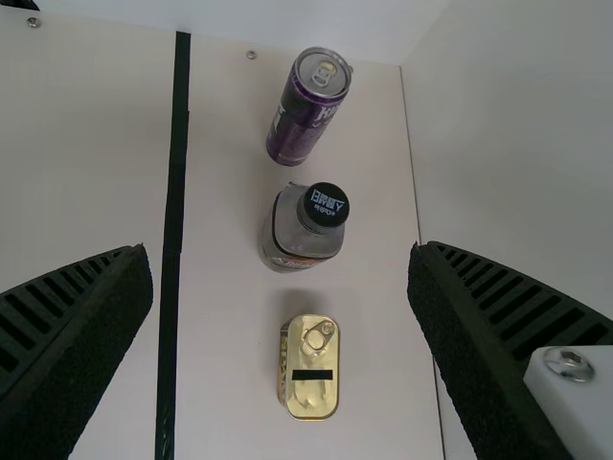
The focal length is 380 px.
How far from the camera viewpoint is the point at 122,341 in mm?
92

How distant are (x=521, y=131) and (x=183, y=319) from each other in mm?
389

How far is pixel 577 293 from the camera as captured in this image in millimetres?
300

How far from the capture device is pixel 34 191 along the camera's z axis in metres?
0.394

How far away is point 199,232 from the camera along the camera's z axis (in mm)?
429

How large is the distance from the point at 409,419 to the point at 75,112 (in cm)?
52.4

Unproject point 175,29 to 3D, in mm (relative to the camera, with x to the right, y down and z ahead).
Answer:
(-170, -258, 481)

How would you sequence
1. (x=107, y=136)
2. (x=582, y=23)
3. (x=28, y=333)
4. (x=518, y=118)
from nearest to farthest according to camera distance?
(x=28, y=333) → (x=582, y=23) → (x=518, y=118) → (x=107, y=136)

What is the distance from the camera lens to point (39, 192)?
1.296ft

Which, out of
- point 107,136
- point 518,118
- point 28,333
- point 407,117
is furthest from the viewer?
point 407,117

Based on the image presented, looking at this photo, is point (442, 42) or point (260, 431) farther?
point (442, 42)

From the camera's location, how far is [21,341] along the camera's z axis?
7.1 cm

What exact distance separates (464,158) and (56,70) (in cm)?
48.3

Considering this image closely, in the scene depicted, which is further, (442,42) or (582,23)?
(442,42)

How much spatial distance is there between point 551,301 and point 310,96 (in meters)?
0.302

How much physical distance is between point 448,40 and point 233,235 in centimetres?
35.6

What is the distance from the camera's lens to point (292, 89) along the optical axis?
0.350 meters

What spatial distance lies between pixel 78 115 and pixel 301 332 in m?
0.349

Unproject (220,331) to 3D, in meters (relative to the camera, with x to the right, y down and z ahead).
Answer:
(-0.094, 0.110, 0.408)

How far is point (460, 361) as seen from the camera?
77 mm

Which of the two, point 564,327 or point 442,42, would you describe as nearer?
point 564,327

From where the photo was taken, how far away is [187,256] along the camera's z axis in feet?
1.372

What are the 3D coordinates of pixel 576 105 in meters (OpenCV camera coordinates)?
(0.219, -0.101, 0.304)
